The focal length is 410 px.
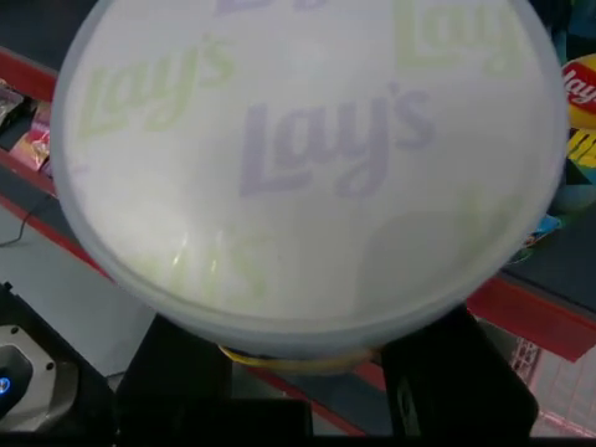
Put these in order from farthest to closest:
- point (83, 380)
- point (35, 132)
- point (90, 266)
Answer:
point (90, 266)
point (35, 132)
point (83, 380)

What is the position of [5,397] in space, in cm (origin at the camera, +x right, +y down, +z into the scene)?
(-28.4, 17.0, 38.4)

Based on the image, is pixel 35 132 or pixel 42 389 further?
pixel 35 132

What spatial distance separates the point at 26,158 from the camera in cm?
92.1

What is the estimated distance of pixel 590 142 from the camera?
20.7cm

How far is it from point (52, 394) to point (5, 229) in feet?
4.203

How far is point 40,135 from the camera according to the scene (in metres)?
0.929

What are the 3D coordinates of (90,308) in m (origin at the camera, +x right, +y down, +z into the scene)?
(-0.636, 0.261, 1.228)

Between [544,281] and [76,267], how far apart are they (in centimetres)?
132.6

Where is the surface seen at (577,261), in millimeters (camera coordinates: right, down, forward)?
(201, 27, 317)

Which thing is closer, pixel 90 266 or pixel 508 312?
pixel 508 312

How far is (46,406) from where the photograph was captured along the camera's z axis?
1.196 ft

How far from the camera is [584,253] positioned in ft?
1.050

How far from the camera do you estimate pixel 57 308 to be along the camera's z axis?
1.237m

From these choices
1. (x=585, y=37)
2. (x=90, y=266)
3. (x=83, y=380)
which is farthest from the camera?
(x=90, y=266)

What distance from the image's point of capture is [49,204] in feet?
4.316

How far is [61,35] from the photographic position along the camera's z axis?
498mm

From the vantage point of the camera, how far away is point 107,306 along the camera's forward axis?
4.029ft

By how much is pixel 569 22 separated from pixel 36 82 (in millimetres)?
513

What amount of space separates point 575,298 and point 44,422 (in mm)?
439

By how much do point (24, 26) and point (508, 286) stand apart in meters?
0.617

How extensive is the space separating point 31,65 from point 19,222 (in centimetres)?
114.3
